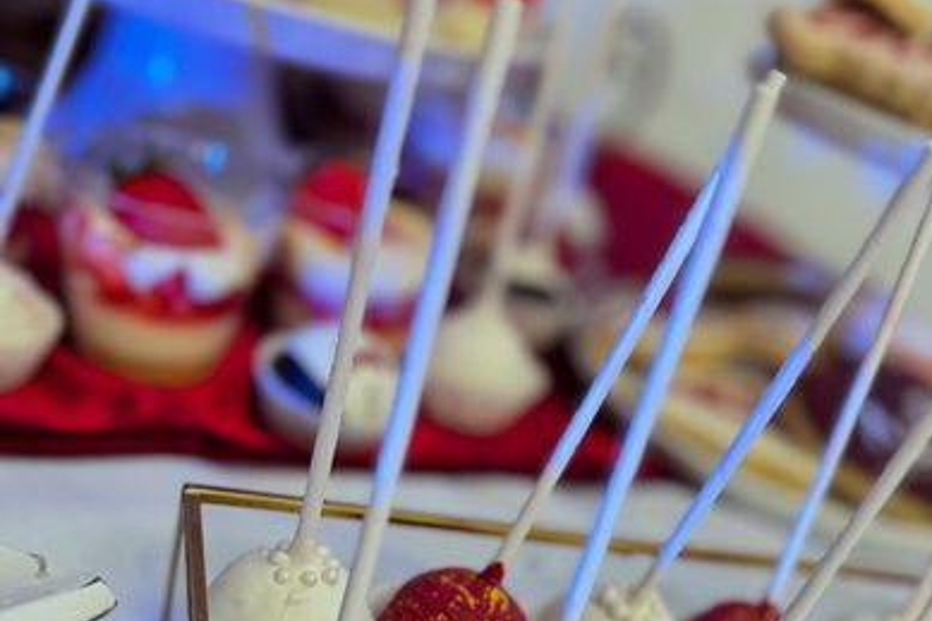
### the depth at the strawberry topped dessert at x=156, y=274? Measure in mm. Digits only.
557

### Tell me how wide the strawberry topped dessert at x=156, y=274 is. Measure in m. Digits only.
0.054

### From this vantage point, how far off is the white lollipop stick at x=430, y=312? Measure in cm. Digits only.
35.5

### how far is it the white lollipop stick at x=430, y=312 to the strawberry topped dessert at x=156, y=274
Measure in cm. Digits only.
22.3

